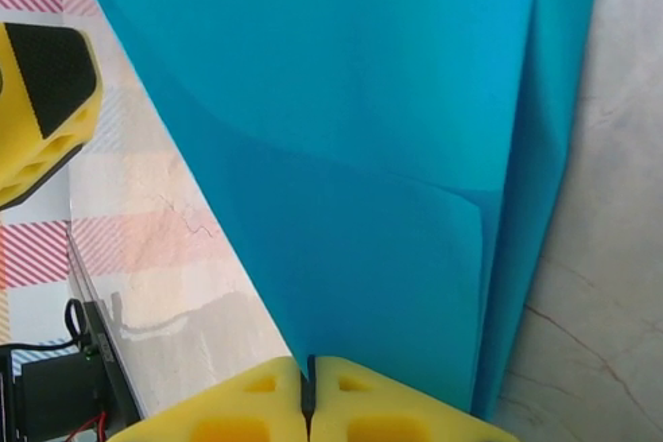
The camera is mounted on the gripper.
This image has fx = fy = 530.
Query: What is the two-direction offset between the gripper axis and the blue paper at <324, 19>? Use millimeters.
Result: right by 2 millimetres / up by 58 millimetres
Query: Please tell me the depth of the blue paper at <324, 19> as seen from the camera. Use millimeters.
Result: 90 millimetres
